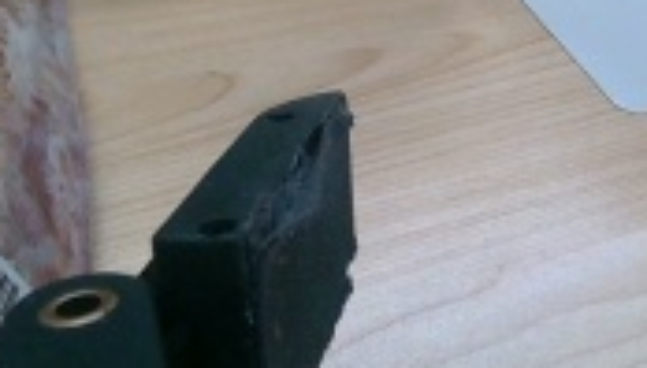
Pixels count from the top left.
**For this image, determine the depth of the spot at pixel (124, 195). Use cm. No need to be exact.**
23

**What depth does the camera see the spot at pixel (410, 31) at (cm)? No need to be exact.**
28

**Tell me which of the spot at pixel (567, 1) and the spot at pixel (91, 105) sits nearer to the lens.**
spot at pixel (91, 105)

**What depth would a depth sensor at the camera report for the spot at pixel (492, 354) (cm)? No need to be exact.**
21

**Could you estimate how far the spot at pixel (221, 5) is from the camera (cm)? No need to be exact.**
28

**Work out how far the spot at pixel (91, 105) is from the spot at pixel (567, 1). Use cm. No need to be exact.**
17

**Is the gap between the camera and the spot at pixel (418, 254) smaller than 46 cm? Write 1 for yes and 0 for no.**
1

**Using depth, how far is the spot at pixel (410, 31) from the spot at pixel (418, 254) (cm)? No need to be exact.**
9

